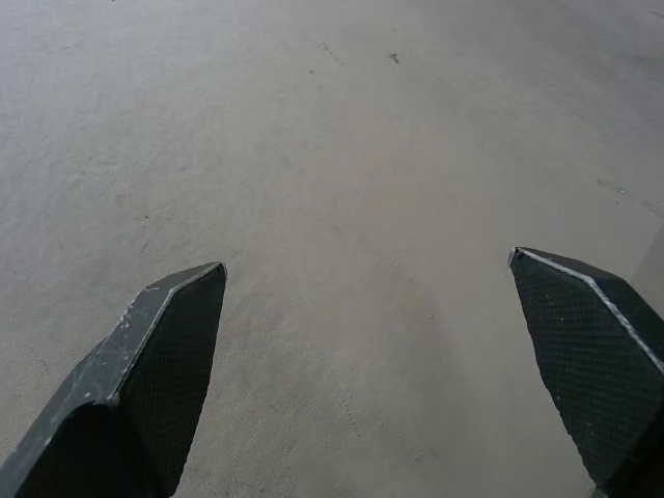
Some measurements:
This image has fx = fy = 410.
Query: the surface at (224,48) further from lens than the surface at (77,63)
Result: Yes.
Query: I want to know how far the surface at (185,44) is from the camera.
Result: 19.1 centimeters.
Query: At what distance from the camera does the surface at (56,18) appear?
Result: 18.3 centimeters.
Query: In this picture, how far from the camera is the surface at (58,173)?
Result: 13.9 centimeters.
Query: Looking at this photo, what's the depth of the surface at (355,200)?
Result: 16.0 centimeters.
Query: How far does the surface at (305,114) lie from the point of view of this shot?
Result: 18.1 centimeters.
